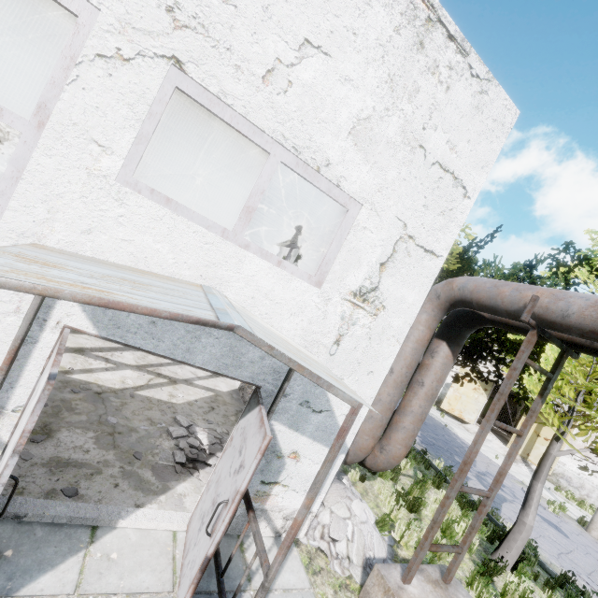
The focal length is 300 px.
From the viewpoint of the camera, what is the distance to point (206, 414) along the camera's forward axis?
7191 mm

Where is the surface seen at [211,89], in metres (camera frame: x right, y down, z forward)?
(-0.94, -2.25, 3.21)

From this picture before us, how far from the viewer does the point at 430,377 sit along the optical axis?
6.22 m

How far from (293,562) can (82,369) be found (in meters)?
5.60

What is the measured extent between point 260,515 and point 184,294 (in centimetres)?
395

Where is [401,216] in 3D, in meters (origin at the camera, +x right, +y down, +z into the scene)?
(1.53, -1.24, 4.47)

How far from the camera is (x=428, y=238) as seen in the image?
15.6 feet

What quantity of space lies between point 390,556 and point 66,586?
17.2 ft

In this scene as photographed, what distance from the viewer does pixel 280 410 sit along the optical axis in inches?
172

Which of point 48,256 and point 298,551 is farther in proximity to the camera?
point 298,551

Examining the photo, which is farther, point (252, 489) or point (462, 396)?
point (462, 396)

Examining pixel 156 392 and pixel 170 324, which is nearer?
pixel 170 324

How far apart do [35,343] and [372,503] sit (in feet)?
24.5

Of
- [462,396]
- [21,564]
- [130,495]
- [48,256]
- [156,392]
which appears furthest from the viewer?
[462,396]

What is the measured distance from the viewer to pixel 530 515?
283 inches

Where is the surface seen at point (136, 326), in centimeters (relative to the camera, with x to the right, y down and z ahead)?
(-185, 31, 341)

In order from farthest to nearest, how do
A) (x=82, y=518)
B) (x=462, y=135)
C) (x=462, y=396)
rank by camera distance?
(x=462, y=396) > (x=462, y=135) > (x=82, y=518)

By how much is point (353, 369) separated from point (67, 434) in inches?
181

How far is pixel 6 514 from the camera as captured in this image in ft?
10.8

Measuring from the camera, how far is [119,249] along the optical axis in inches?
126

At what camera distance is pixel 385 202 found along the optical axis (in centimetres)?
432

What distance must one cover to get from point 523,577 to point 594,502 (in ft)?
58.3

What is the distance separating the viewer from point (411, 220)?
456 cm
